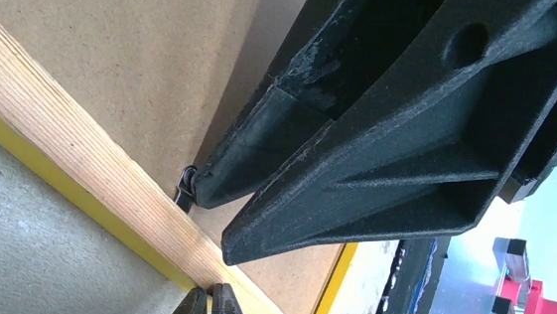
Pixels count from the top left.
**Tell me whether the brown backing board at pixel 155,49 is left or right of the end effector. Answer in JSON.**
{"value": "left"}

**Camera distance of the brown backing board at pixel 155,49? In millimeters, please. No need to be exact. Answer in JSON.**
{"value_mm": 133}

